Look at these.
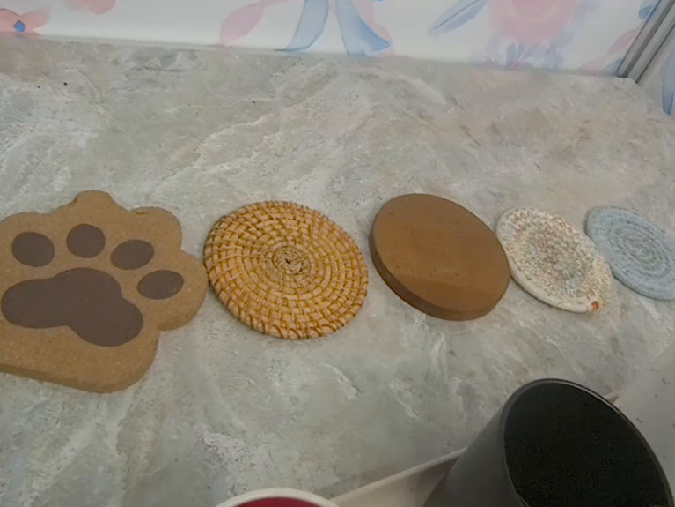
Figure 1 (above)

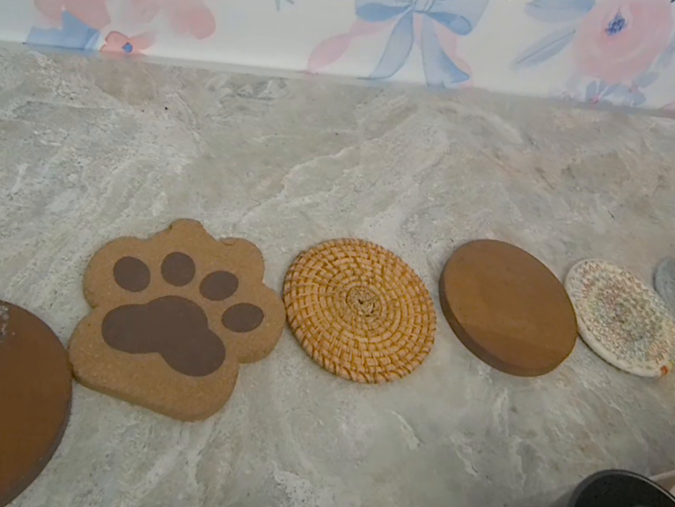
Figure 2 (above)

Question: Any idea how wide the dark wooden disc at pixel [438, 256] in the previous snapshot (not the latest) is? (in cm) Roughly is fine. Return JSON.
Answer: {"answer_cm": 11}

